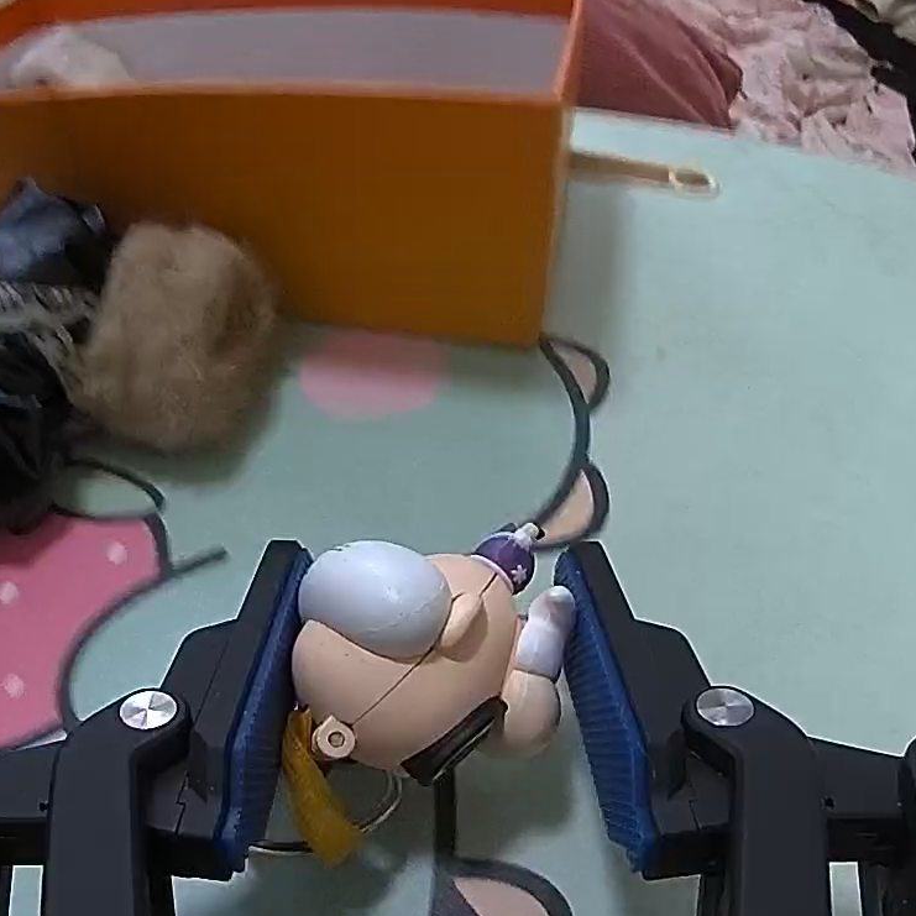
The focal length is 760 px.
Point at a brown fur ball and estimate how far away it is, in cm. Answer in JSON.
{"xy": [173, 366], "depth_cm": 16.1}
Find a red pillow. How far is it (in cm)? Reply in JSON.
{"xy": [648, 66], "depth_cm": 33.6}
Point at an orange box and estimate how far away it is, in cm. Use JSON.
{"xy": [366, 121], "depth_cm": 16.4}
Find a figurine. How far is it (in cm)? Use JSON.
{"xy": [420, 663], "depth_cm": 9.0}
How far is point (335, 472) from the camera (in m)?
0.17
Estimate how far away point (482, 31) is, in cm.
26.1
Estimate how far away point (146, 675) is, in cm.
13.4
